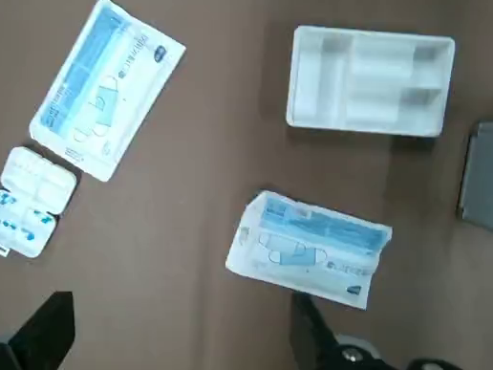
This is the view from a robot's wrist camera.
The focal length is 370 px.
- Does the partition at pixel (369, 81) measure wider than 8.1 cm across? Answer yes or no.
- Yes
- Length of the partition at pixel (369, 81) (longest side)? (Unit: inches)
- Probably 9.4 in.
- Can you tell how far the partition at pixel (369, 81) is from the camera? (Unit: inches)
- About 22.6 in.
